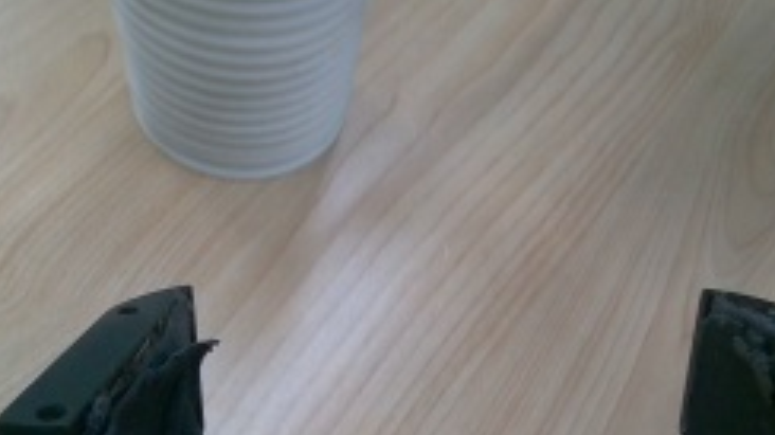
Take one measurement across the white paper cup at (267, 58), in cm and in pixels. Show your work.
Actual size ≈ 6.5 cm
Opposite edges: (128, 58), (357, 58)
Size in pixels = 357 - 128 = 229 px
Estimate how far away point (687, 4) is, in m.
0.302
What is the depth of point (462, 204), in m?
0.231
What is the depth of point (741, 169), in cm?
26.1
